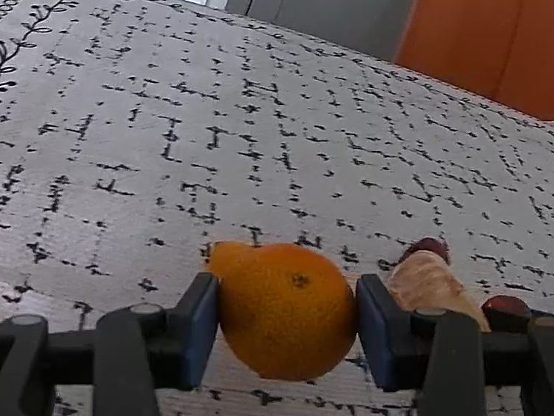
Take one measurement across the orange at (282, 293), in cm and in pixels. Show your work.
Real size: about 3.4 cm
Edge pixels: (282, 244), (282, 379)
Apparent size = 379 - 244 = 135 px
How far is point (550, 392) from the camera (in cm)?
7.0
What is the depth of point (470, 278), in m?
0.280
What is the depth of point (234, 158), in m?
0.287
